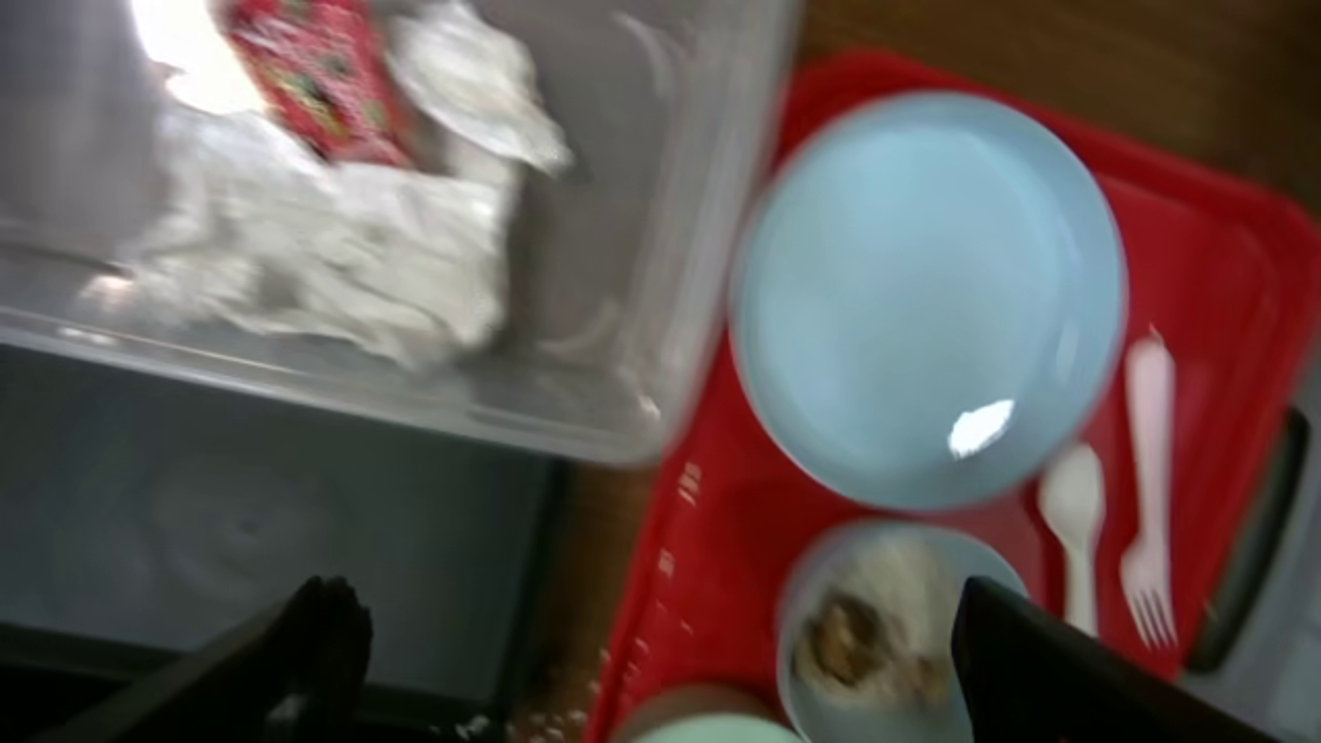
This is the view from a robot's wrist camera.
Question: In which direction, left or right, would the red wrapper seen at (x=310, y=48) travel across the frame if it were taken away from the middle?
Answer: Left.

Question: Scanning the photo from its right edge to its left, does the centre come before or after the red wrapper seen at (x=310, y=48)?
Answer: Before.

